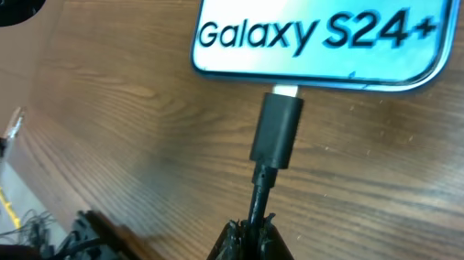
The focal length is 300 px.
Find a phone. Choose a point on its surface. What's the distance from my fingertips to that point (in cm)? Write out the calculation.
Where the fingertips would meet: at (258, 239), depth ≈ 9.5 cm
Phone: at (323, 27), depth ≈ 7.6 cm
Forward = object depth − fingertip depth = 7.6 − 9.5 = -1.9 cm
Right of the fingertips ≈ 1.7 cm
Down from the fingertips ≈ -6.1 cm
Distance = √(forward² + right² + down²) = √((-1.9)² + 1.7² + (-6.1)²) = 6.6 cm
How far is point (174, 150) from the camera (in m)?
0.38
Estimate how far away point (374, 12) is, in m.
0.07
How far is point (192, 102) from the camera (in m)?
0.38
